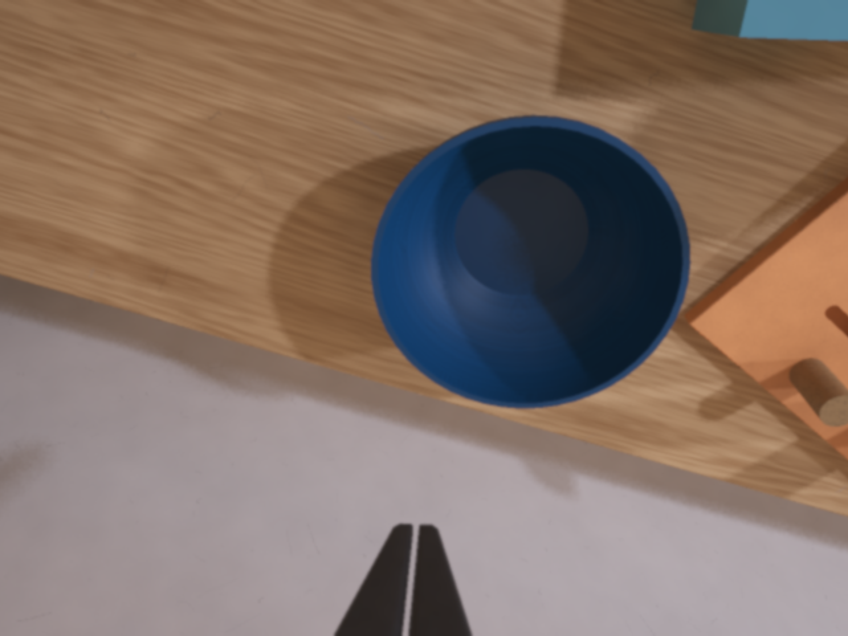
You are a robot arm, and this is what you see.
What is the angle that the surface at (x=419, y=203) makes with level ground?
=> 57°.
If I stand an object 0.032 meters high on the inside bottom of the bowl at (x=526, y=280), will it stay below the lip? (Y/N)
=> Y.
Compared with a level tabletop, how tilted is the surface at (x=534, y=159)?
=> 43°.
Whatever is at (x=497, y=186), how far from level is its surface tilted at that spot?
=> 0°.
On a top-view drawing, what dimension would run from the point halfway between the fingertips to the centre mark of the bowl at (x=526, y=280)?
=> 0.029 meters.
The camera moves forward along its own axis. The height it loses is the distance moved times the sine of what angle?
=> 61°.
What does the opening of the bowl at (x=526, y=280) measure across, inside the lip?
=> 0.111 meters.
